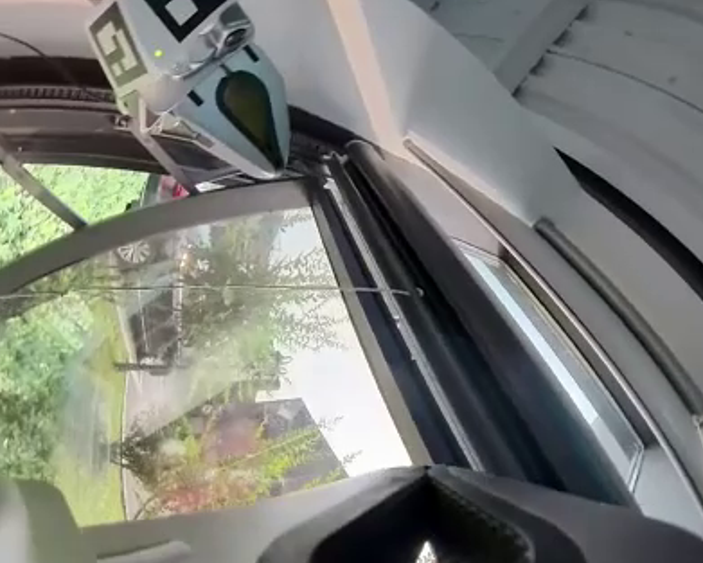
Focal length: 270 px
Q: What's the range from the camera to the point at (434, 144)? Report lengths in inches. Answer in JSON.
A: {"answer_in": 20.5}
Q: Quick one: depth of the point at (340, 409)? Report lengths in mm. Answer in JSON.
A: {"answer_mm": 236}
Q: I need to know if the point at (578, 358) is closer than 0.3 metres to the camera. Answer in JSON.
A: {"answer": false}
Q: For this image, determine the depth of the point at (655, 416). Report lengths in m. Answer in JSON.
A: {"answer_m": 0.114}
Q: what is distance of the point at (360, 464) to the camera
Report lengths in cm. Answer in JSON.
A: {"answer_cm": 19.7}
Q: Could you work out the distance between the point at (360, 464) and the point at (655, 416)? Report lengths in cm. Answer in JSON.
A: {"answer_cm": 25.9}
